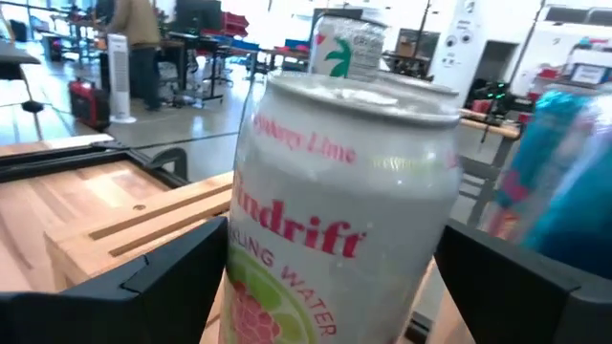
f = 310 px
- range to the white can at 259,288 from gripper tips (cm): 4
